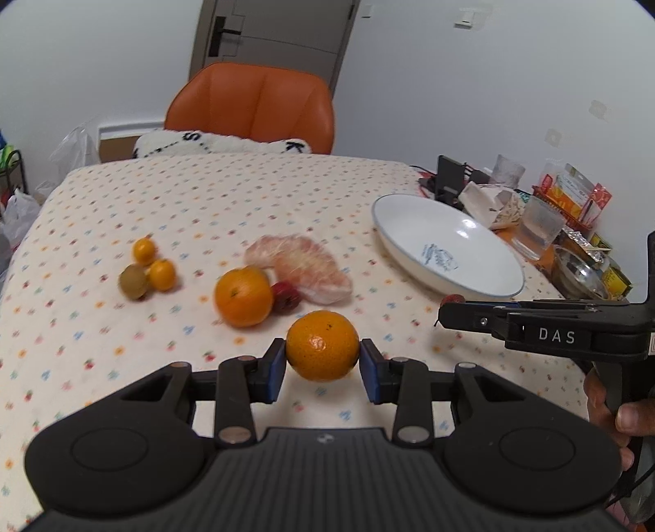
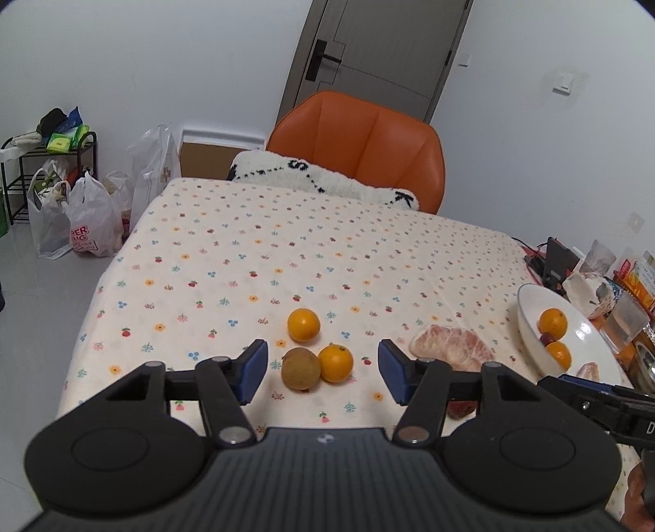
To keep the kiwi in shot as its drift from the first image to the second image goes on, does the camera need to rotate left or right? Right.
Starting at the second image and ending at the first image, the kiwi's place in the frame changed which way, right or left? Left.
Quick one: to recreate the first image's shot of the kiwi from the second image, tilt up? No.
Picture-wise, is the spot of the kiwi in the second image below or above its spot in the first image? Below.
